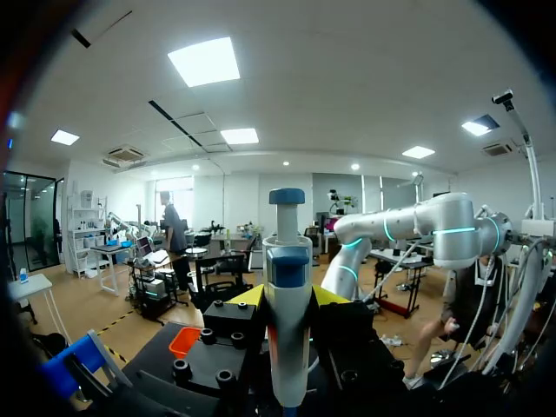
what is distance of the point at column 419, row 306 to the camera about 1.87 meters
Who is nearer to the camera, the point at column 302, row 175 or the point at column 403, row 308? the point at column 403, row 308
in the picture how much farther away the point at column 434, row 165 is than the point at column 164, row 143 about 1.15 meters
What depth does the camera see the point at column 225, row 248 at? about 4.01 meters
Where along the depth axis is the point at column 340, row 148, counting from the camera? about 3.59 meters
